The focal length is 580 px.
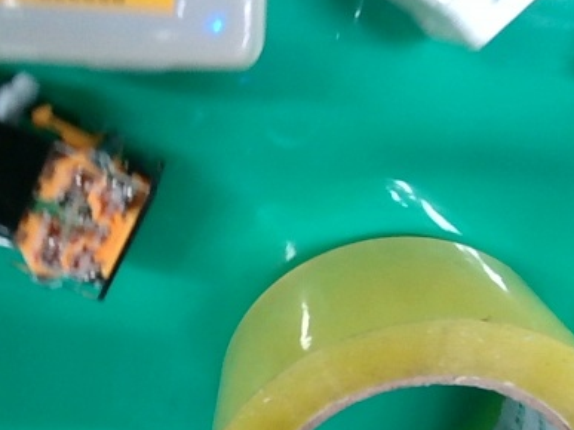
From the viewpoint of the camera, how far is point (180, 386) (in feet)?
0.600

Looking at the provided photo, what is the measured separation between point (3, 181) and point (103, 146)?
0.078ft

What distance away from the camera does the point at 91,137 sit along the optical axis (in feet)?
0.471

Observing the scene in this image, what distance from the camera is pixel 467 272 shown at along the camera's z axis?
5.82 inches

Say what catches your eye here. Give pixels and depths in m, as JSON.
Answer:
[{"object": "tape", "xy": [421, 329], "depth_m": 0.122}]

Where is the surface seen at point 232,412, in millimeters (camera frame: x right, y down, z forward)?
(-13, 47, 132)

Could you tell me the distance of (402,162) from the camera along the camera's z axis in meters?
0.162

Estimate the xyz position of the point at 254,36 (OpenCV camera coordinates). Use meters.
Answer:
(-0.006, -0.032, 0.106)

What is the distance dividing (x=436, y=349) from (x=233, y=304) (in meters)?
0.070

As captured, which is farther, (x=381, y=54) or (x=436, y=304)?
(x=381, y=54)

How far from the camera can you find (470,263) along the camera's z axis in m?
0.158

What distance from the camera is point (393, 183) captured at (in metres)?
0.164

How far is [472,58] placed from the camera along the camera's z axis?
15.3 centimetres

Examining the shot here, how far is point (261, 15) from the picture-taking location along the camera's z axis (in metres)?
0.107

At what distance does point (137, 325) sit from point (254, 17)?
0.106m

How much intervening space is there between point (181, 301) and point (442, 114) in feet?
0.302

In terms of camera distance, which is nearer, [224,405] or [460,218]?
[224,405]
